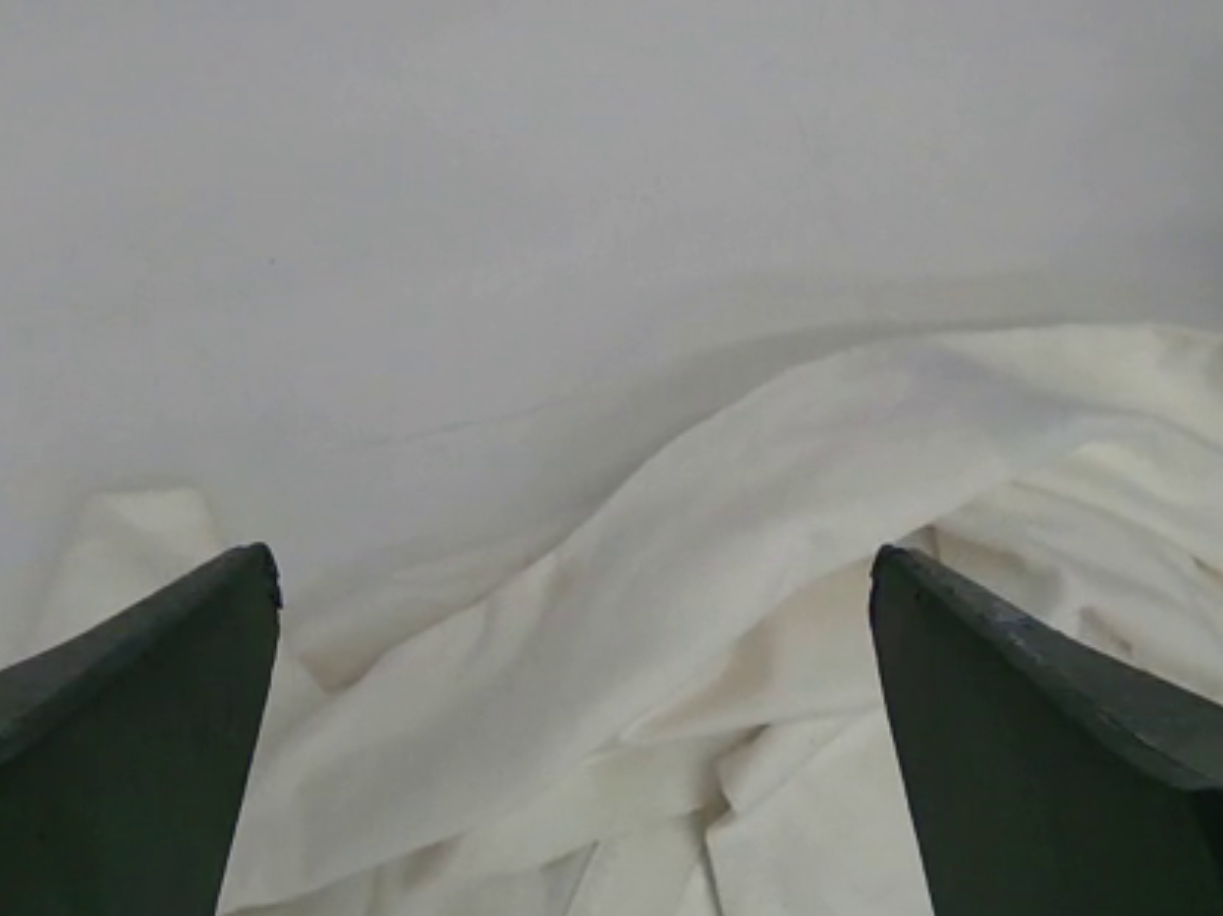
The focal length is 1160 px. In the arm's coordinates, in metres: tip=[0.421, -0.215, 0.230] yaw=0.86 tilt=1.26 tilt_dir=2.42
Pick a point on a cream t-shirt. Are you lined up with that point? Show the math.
Cream t-shirt: pixel (638, 746)
Going straight down, the gripper lands at: (552, 727)
Offset right in the image ≈ 0.024 m
Offset up in the image ≈ -0.002 m
Image right, in the arm's axes = (cos(yaw), sin(yaw)) = (cos(0.86), sin(0.86)) = (0.652, 0.758)
Image up, in the arm's axes = (-sin(yaw), cos(yaw)) = (-0.758, 0.652)
Move = offset right * image right + offset up * image up = 0.024 * (0.652, 0.758) + (-0.002) * (-0.758, 0.652) = (0.017, 0.017) m
Target = tip + move = (0.421, -0.215) + (0.017, 0.017) = (0.438, -0.198) m
Distance to move = sqrt(0.017^2 + 0.017^2) = 0.024 m
Lined up (within 0.02 m)? 0.024 >= 0.02, so no
